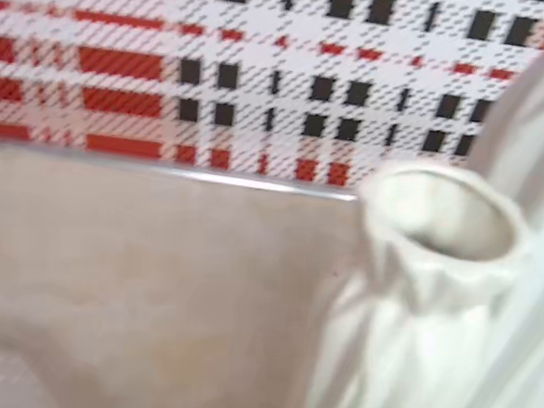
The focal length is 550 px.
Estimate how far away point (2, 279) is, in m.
0.348
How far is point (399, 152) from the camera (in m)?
0.495
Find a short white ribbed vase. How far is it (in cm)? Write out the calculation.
Location: (397, 353)
Edges: (313, 339), (470, 394)
Span in pixels = √((470 - 313)² + (394 - 339)²) = 166 px
Actual span ≈ 5.2 cm
Distance = focal length × actual span / span in pixels = 550 × 5.2 / 166 = 17.2 cm
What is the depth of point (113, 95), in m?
0.456
